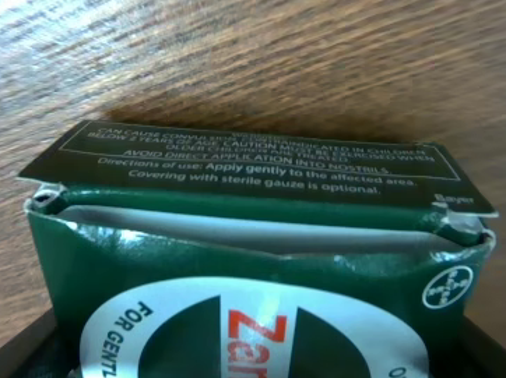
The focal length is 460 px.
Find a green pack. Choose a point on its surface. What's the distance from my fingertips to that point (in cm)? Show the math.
Where the fingertips would meet: at (252, 303), depth ≈ 9.5 cm
Green pack: at (263, 260), depth ≈ 6.0 cm
Ahead = object depth − fingertip depth = 6.0 − 9.5 = -3.5 cm
Right of the fingertips ≈ 0.2 cm
Down from the fingertips ≈ -1.8 cm
Total distance = √(ahead² + right² + down²) = √((-3.5)² + 0.2² + (-1.8)²) = 3.9 cm
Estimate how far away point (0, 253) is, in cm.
9.9
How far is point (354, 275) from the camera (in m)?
0.06
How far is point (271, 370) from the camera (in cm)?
6.9
